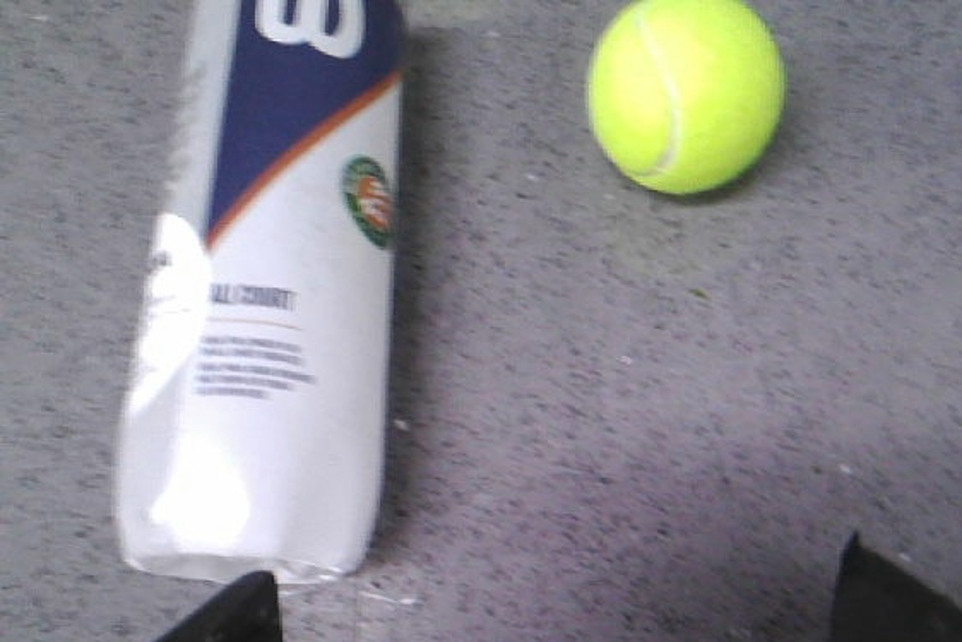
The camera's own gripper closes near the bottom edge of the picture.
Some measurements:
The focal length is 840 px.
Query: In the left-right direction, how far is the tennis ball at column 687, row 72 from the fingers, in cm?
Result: 4.2 centimeters right
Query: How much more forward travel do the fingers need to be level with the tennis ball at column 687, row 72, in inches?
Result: approximately 7.5 inches
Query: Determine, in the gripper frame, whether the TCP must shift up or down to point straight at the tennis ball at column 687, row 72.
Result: up
